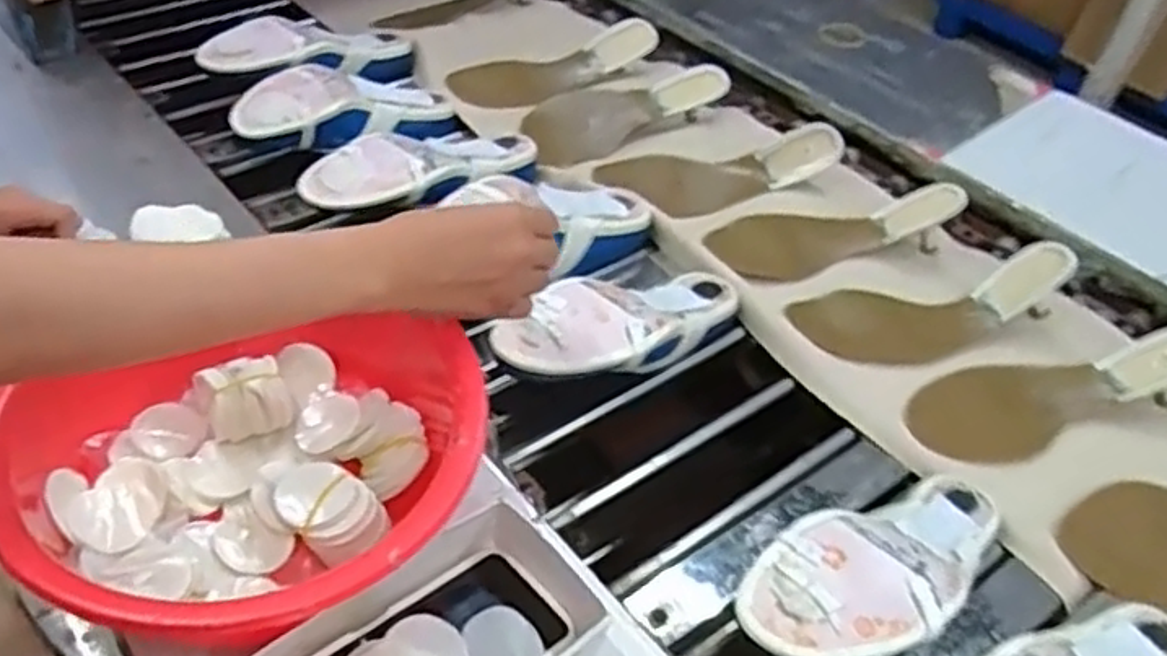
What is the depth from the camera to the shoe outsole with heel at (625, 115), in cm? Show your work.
Opposite edges: (521, 132), (730, 83)
True span across the view ~ 24.3 cm
Span in the image = sqrt((730 - 521)**2 + (132 - 83)**2) = 215 px
Focal length ~ 920 px
Depth = focal length * true span / span in the image = 920 * 24.3 / 215 = 104.0 cm
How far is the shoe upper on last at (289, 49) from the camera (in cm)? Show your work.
Opposite edges: (195, 49), (414, 59)
True span across the view ~ 24.3 cm
Span in the image = sqrt((414 - 195)**2 + (59 - 49)**2) = 219 px
Depth = focal length * true span / span in the image = 920 * 24.3 / 219 = 102.1 cm
